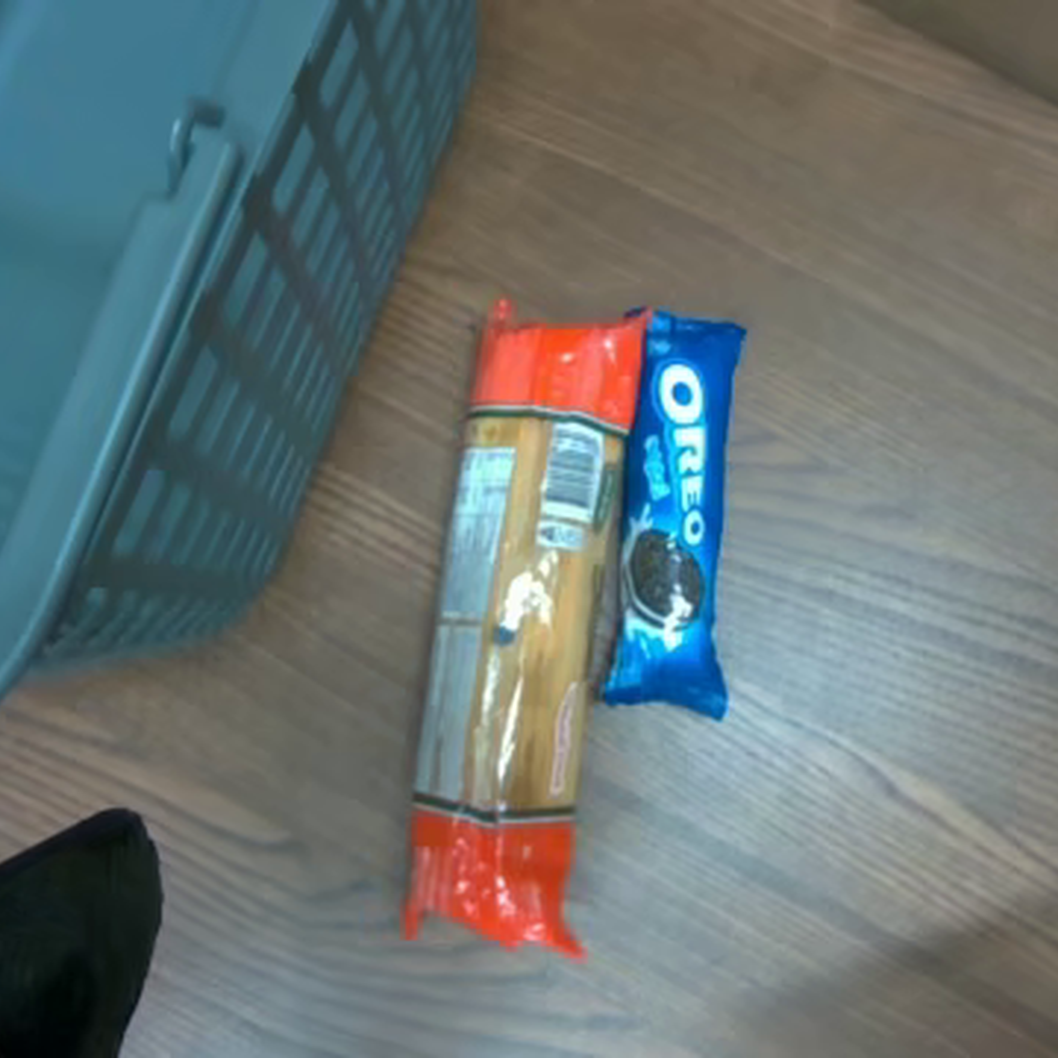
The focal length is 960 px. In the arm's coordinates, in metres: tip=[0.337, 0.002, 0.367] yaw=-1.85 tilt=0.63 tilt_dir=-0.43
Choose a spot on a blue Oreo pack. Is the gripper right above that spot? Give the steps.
Blue Oreo pack: pixel (677, 442)
Where the gripper would land: (557, 733)
Error right in the picture ~ 0.054 m
Error up in the picture ~ 0.134 m
Picture right, in the arm's axes = (cos(yaw), sin(yaw)) = (cos(-1.85), sin(-1.85)) = (-0.276, -0.961)
Picture up, in the arm's axes = (-sin(yaw), cos(yaw)) = (0.961, -0.276)
Move = error right * picture right + error up * picture up = 0.054 * (-0.276, -0.961) + 0.134 * (0.961, -0.276) = (0.114, -0.089) m
New position = tip + move = (0.337, 0.002) + (0.114, -0.089) = (0.451, -0.087) m
Length of the move = sqrt(0.114**2 + (-0.089)**2) = 0.145 m
Lined up (within 0.02 m)? 0.145 >= 0.02, so no
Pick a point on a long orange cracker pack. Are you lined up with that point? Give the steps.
Long orange cracker pack: pixel (559, 371)
Where the gripper would land: (557, 733)
Error right in the picture ~ -0.002 m
Error up in the picture ~ 0.164 m
Picture right, in the arm's axes = (cos(yaw), sin(yaw)) = (cos(-1.85), sin(-1.85)) = (-0.276, -0.961)
Picture up, in the arm's axes = (-sin(yaw), cos(yaw)) = (0.961, -0.276)
Move = error right * picture right + error up * picture up = -0.002 * (-0.276, -0.961) + 0.164 * (0.961, -0.276) = (0.158, -0.043) m
New position = tip + move = (0.337, 0.002) + (0.158, -0.043) = (0.495, -0.041) m
Length of the move = sqrt(0.158**2 + (-0.043)**2) = 0.164 m
Lined up (within 0.02 m)? 0.164 >= 0.02, so no
